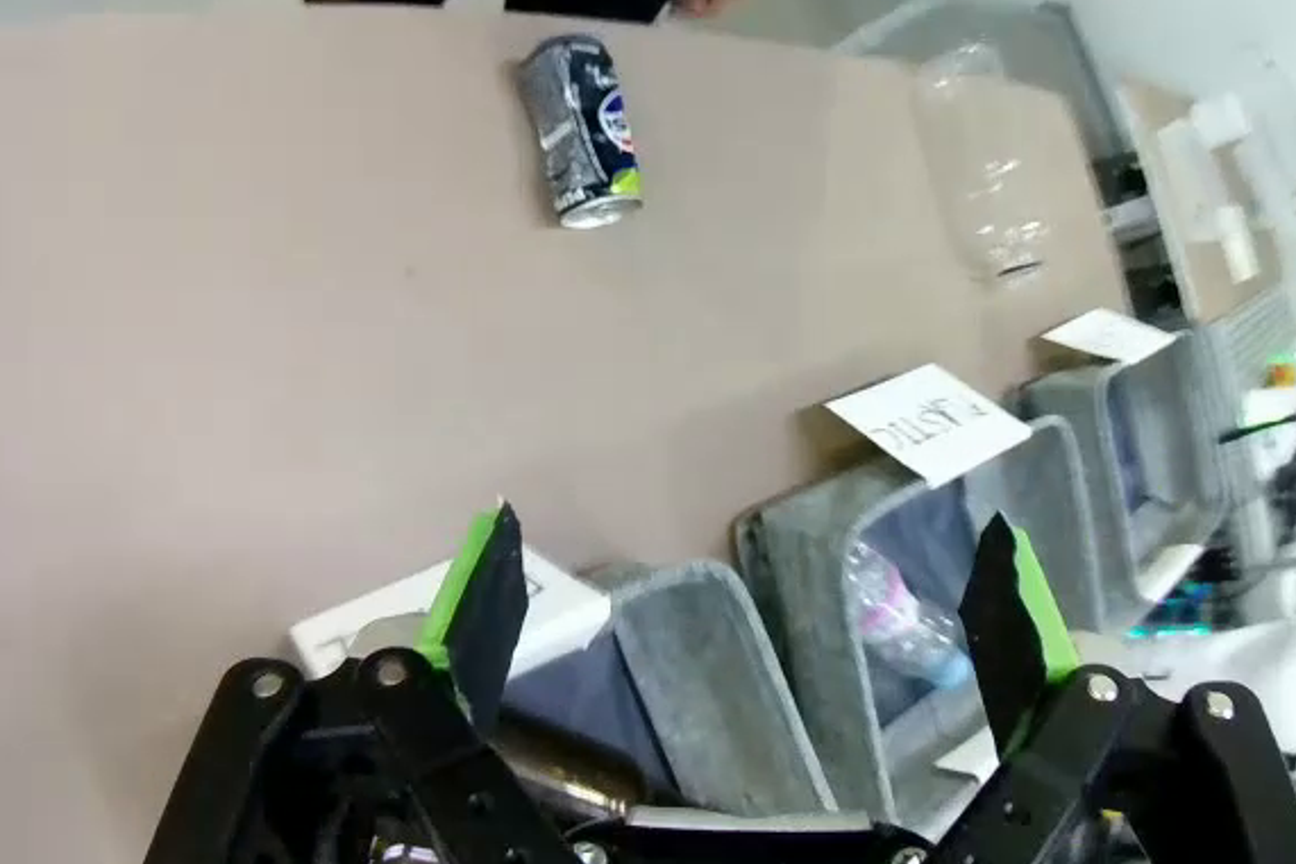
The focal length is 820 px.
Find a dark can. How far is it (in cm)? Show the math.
Pixel: (584, 130)
Endpoints: (537, 140), (628, 121)
Apparent span = sqrt((628 - 537)^2 + (140 - 121)^2) = 93 px
Real span: about 5.7 cm
Distance from the camera = focal length * real span / apparent span = 820 * 5.7 / 93 = 50.3 cm
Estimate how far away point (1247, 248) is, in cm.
182.2
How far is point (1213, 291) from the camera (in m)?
1.61
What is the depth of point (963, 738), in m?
0.55
